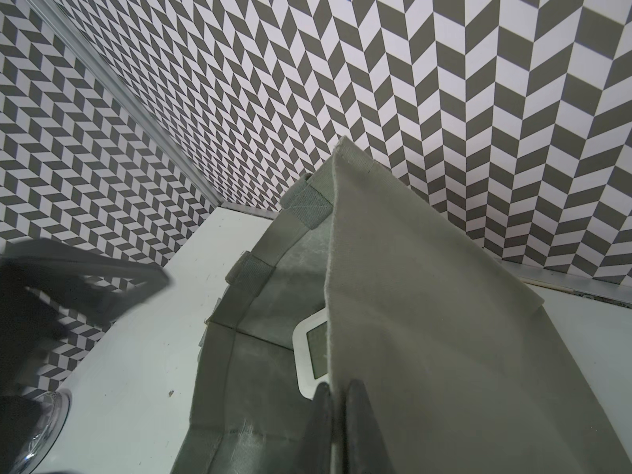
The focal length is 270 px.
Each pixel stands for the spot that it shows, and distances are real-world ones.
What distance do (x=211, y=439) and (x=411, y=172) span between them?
0.354 meters

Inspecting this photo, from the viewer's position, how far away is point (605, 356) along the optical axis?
0.278 metres

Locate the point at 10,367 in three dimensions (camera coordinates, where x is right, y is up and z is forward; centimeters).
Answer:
(-18.1, -7.3, 15.7)

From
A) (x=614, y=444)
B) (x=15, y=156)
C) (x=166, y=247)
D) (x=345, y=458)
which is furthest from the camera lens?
(x=166, y=247)

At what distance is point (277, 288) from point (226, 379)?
0.331ft

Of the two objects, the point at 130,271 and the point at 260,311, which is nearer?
the point at 130,271

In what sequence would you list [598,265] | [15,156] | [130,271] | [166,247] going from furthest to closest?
[166,247]
[15,156]
[598,265]
[130,271]

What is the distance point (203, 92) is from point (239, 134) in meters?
0.086

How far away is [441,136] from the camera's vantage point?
0.296 metres

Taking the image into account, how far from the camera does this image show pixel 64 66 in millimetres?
563

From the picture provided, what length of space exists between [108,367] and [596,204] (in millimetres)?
836

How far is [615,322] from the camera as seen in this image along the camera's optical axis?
0.292 m

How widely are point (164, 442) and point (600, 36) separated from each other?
63.9cm

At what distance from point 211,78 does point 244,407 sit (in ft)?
1.468

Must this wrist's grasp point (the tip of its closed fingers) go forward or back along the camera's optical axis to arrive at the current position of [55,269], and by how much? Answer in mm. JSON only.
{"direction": "forward", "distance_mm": 68}

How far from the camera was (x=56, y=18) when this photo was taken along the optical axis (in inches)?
21.12

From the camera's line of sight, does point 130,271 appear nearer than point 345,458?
No

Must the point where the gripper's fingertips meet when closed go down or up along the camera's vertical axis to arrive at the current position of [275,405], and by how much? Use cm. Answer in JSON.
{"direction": "down", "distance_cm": 10.6}

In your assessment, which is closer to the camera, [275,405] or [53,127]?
[275,405]

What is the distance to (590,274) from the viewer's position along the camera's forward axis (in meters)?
0.316

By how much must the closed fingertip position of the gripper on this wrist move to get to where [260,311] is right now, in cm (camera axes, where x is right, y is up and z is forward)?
(-6.5, -2.2, 19.0)

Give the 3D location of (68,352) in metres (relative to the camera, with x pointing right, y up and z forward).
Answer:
(-0.624, -0.273, 0.664)

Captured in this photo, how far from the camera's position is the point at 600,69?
7.58 inches

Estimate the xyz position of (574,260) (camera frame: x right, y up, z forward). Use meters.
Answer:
(0.311, -0.026, 0.316)

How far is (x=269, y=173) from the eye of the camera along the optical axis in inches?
21.94

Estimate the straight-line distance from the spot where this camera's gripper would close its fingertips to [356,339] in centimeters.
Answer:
2.3

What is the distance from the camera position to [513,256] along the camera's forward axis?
1.186 feet
